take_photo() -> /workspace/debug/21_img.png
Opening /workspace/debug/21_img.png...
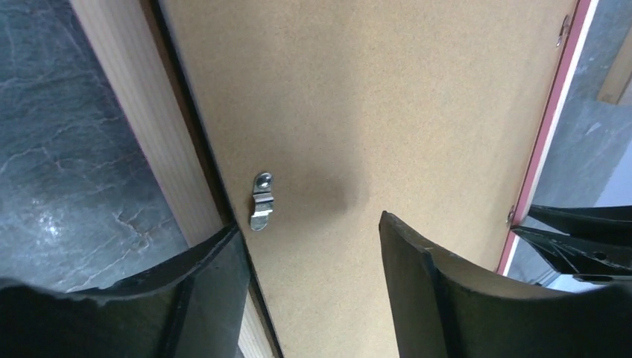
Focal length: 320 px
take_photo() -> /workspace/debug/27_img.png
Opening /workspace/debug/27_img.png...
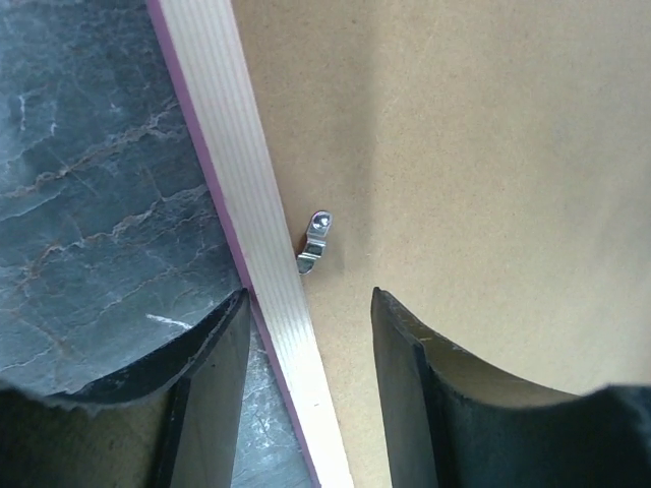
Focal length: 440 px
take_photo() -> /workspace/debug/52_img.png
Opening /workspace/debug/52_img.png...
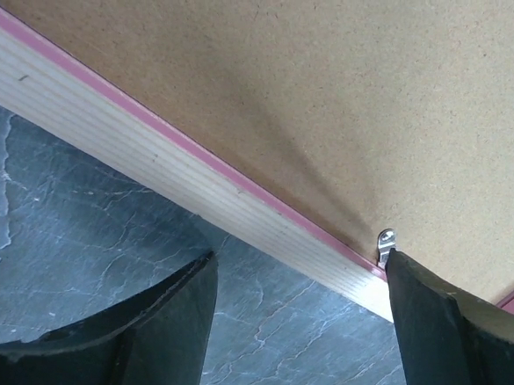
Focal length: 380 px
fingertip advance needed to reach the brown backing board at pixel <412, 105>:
1 inch.
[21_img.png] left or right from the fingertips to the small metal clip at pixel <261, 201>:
Left.
